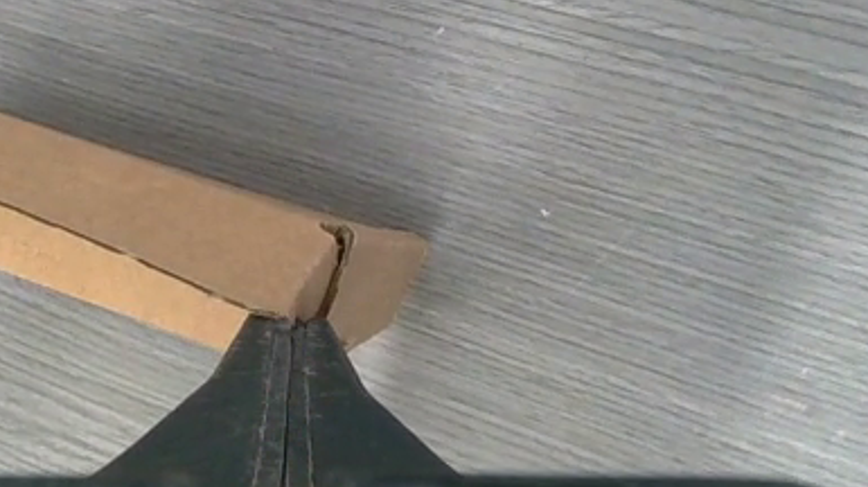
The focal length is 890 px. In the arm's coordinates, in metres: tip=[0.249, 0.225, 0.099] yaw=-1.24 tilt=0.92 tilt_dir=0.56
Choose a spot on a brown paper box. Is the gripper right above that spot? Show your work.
Brown paper box: at (179, 251)
Spot straight below the gripper: (359, 313)
Gap right in the image ≈ -0.018 m
Gap up in the image ≈ 0.013 m
Image right, in the arm's axes = (cos(yaw), sin(yaw)) = (cos(-1.24), sin(-1.24)) = (0.325, -0.946)
Image up, in the arm's axes = (-sin(yaw), cos(yaw)) = (0.946, 0.325)
Move = gap right × image right + gap up × image up = -0.018 × (0.325, -0.946) + 0.013 × (0.946, 0.325) = (0.006, 0.021) m
Target = tip + move = (0.249, 0.225) + (0.006, 0.021) = (0.255, 0.246) m
Distance to move = √(0.006² + 0.021²) = 0.022 m
Lined up (within 0.02 m)? 0.022 ≥ 0.02, so no
